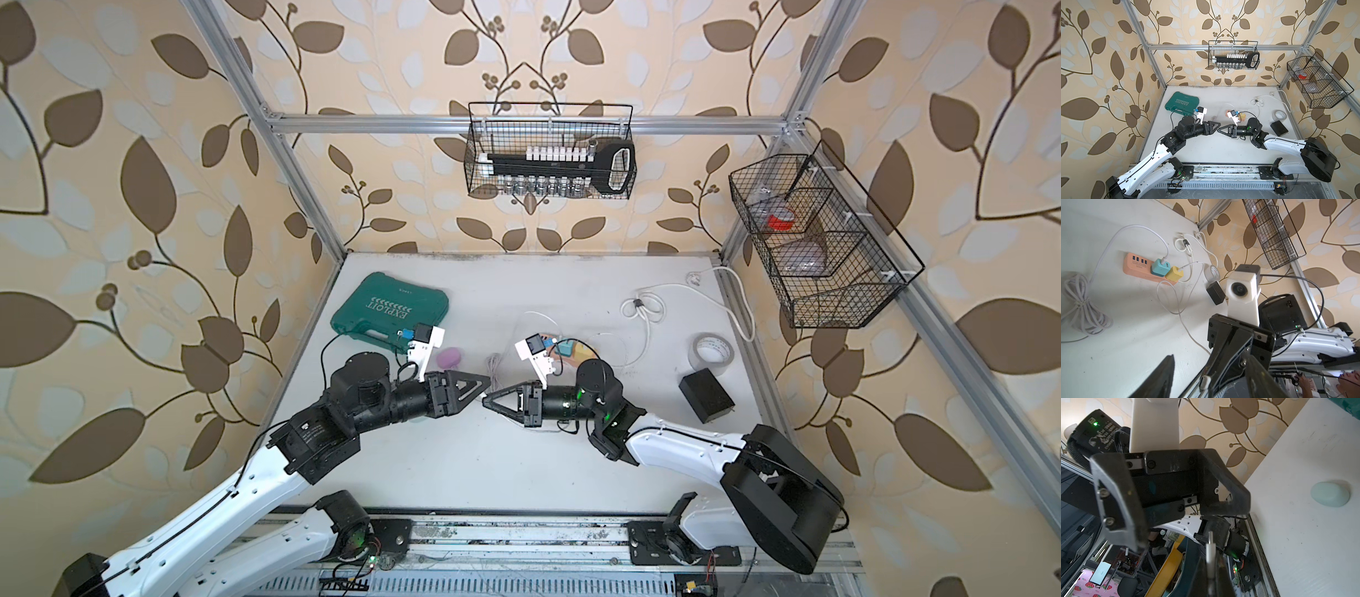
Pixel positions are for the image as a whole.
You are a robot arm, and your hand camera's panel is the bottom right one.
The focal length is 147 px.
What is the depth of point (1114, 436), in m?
0.196
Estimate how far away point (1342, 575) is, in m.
0.215
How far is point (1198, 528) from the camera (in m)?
0.393
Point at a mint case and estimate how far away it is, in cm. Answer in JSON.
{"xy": [1329, 493], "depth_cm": 27.5}
